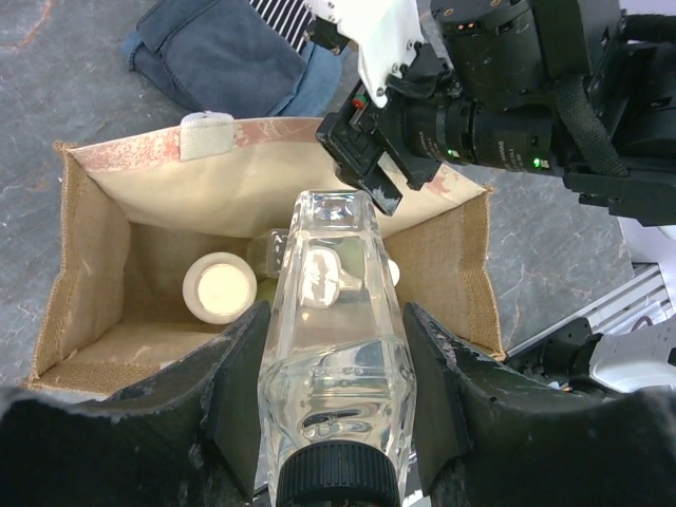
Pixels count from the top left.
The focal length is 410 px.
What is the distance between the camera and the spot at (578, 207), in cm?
72.6 cm

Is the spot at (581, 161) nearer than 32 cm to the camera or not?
yes

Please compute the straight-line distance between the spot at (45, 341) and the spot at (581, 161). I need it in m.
0.315 m

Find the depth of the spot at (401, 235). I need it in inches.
18.4 in

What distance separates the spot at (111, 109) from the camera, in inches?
19.0 in

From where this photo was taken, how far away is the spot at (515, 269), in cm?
67.3 cm

